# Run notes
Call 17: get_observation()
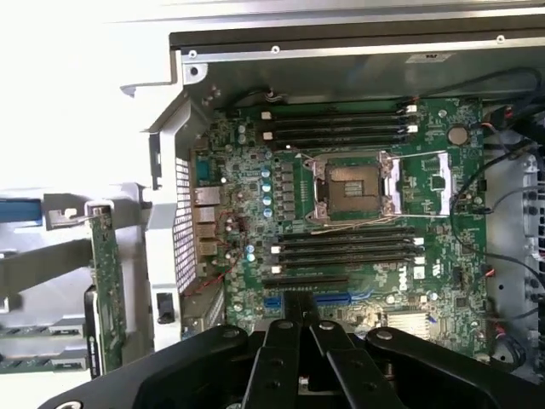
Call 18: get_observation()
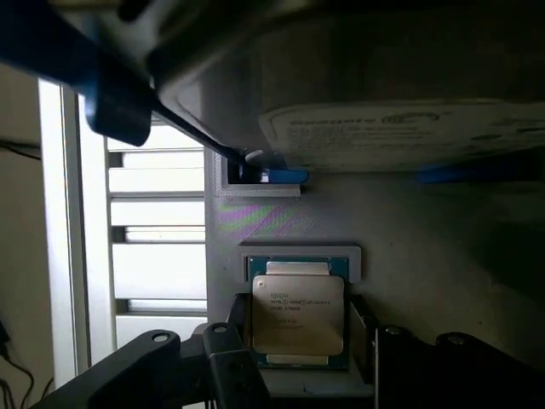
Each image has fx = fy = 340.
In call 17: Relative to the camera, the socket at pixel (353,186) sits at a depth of 353 mm.
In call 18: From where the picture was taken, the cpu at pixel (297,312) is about 151 mm away.
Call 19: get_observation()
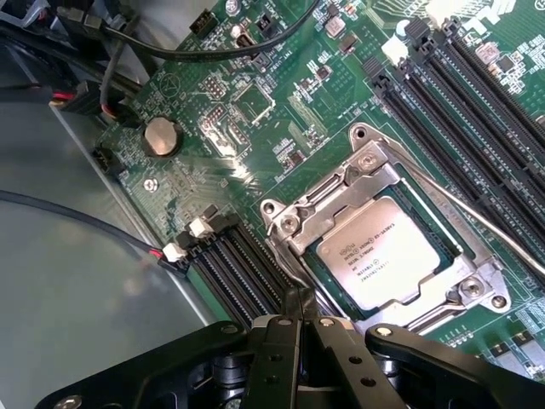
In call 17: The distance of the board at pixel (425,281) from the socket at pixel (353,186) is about 131 mm.
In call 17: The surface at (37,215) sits 327 mm from the camera.
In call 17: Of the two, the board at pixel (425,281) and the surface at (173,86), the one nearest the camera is the surface at (173,86).
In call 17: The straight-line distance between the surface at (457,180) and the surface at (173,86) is 305 mm.
